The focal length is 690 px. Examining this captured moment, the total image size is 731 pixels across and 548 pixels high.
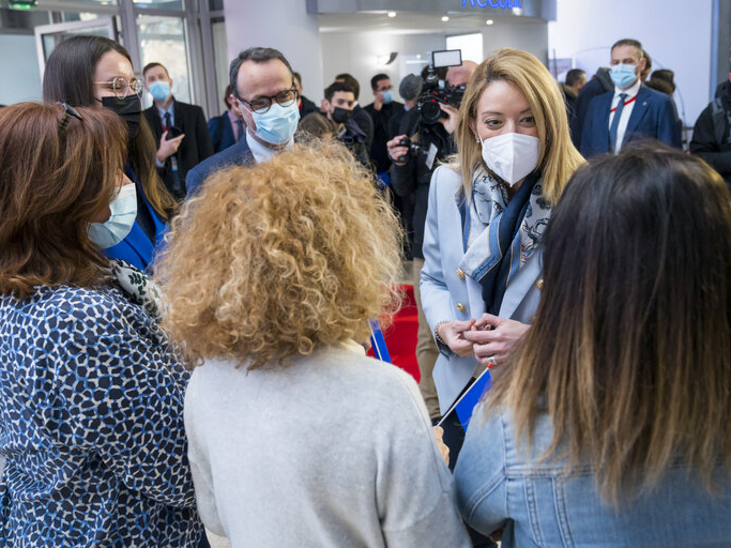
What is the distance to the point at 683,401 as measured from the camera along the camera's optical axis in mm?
853

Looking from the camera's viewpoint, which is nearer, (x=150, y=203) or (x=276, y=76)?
(x=150, y=203)

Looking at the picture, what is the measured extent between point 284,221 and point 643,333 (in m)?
0.51

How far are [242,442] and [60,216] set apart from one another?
59cm

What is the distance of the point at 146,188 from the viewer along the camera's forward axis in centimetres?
214

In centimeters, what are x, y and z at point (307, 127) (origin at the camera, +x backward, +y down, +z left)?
(-402, -85, 34)

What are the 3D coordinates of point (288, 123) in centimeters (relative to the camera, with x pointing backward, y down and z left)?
(-253, -55, 28)

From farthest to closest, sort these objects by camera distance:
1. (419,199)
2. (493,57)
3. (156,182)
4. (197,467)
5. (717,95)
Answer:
(717,95) → (419,199) → (156,182) → (493,57) → (197,467)

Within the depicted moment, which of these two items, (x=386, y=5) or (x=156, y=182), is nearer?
(x=156, y=182)

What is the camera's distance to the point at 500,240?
176 centimetres

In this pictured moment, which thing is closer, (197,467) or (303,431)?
(303,431)

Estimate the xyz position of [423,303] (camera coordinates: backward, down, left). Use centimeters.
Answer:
(-204, 9, -17)

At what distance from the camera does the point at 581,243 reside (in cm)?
89

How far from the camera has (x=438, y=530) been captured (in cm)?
102

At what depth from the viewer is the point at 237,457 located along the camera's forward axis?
105cm

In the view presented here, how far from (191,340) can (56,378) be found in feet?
0.96

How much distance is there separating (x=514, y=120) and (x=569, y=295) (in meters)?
1.01

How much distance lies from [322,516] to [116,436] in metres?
0.43

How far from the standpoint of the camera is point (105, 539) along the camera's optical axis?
127 centimetres

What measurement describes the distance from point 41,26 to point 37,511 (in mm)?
8466

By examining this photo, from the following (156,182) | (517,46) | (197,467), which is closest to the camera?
(197,467)

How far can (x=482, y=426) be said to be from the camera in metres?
1.01

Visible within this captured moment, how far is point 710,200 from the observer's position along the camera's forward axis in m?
0.87
